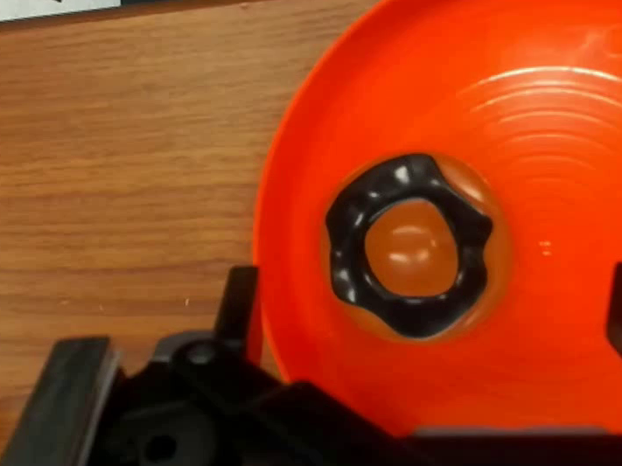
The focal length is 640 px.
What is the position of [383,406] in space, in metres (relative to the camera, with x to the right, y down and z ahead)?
(0.026, 0.061, 0.227)

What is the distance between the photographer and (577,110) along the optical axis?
20.8 centimetres

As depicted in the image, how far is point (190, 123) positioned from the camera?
0.775ft

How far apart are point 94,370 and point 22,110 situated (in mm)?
174

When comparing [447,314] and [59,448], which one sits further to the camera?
[447,314]

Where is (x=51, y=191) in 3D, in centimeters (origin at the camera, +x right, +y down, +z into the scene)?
(-9.9, -1.6, 24.8)

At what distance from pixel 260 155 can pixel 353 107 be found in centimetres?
3.8

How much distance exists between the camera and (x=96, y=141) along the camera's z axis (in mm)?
243

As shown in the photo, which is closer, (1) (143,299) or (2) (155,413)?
(2) (155,413)

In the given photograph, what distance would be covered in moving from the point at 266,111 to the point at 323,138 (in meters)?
0.025

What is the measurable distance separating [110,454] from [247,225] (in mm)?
136

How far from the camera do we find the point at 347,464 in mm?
82

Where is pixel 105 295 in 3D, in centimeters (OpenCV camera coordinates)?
(-7.8, 2.4, 24.7)

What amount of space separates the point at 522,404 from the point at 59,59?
0.210 metres

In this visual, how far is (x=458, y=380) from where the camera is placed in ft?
0.733

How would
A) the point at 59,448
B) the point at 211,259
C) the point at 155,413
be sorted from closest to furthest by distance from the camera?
1. the point at 59,448
2. the point at 155,413
3. the point at 211,259

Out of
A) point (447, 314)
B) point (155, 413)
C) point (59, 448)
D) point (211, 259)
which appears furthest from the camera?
point (211, 259)

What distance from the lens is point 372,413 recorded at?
8.94 inches

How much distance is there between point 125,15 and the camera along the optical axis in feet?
0.781

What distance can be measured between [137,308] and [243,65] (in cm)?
9.9

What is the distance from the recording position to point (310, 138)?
8.65 inches

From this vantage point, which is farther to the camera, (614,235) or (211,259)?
(211,259)

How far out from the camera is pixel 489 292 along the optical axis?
21.1 cm
